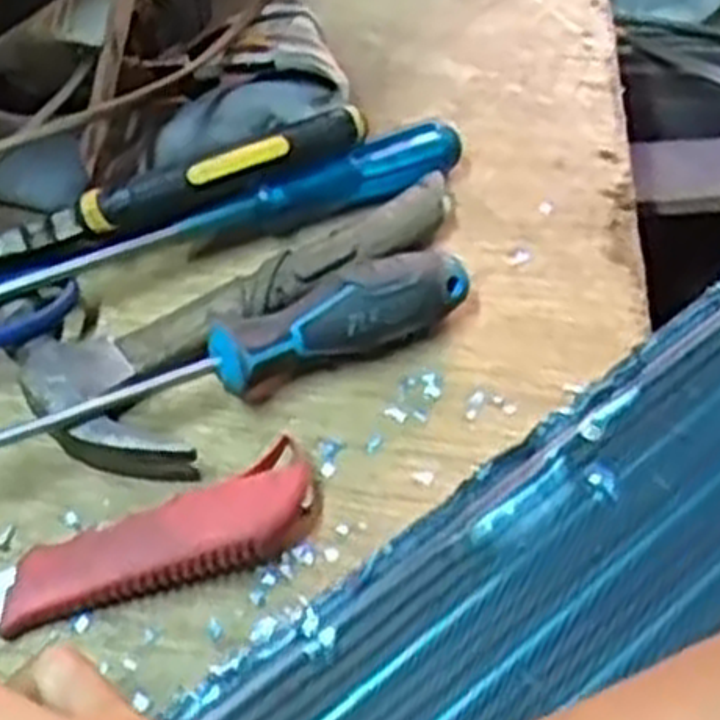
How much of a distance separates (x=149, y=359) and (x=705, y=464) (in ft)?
0.685

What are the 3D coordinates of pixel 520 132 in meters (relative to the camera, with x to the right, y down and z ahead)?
(0.078, -0.112, 0.588)

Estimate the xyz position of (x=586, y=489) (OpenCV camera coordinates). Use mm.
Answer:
(75, 42, 424)

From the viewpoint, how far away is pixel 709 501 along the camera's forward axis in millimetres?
432

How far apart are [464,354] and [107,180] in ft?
0.583

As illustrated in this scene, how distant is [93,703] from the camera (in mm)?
339

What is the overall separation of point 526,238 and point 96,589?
0.820 ft

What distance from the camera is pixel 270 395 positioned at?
0.487 m

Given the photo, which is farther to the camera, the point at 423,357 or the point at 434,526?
the point at 423,357

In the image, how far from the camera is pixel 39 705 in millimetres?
335

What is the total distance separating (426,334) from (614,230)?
0.104 meters

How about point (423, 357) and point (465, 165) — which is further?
point (465, 165)

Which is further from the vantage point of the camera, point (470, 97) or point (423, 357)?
point (470, 97)

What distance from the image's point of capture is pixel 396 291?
480 mm

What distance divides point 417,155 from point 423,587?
21.6 cm

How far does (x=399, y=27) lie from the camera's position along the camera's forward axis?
618mm

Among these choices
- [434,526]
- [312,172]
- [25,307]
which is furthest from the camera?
[312,172]

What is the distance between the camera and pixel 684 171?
28.98 inches

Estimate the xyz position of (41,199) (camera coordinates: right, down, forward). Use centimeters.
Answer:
(-14.5, -7.2, 52.6)

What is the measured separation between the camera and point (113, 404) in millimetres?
450

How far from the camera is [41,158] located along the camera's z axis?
0.506m

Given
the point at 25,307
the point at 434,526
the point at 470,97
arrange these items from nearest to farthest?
the point at 434,526 < the point at 25,307 < the point at 470,97

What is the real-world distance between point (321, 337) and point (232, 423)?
0.164 feet
